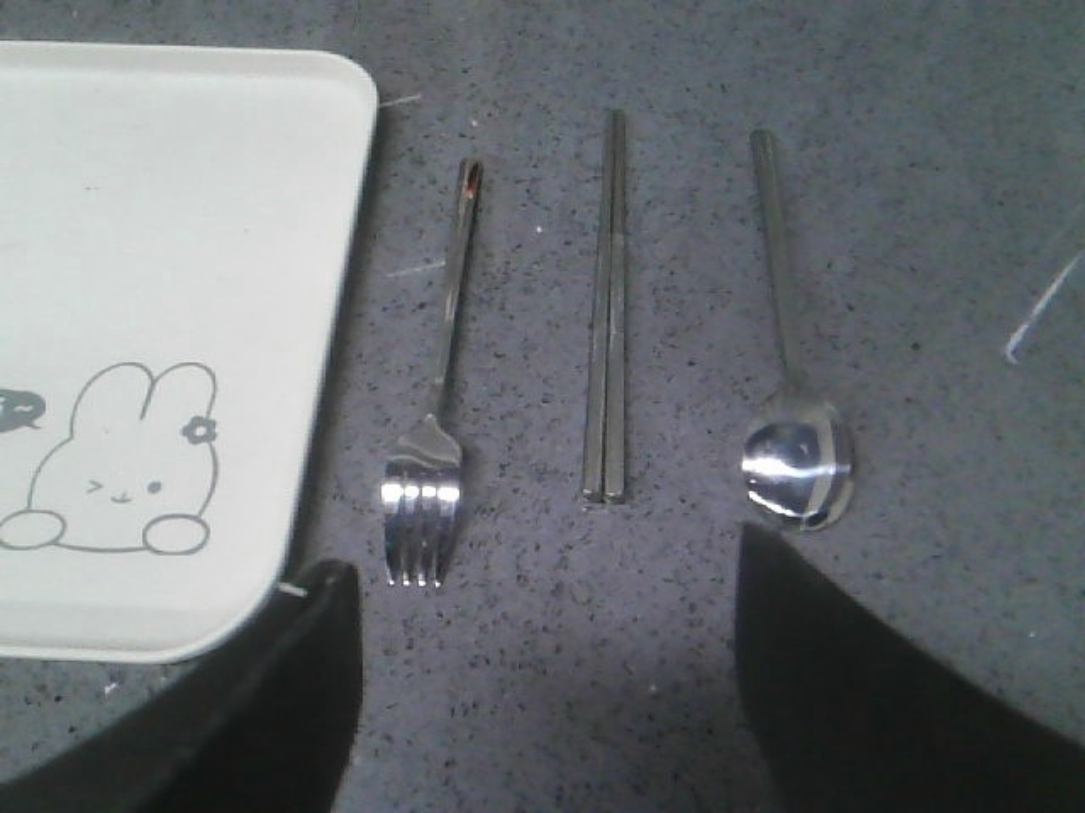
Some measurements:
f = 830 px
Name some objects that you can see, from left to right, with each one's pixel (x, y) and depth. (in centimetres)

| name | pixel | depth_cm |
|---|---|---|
| white tray | [177, 222] | 33.6 |
| silver fork | [421, 485] | 27.7 |
| metal chopstick | [614, 478] | 27.7 |
| silver spoon | [797, 453] | 28.3 |

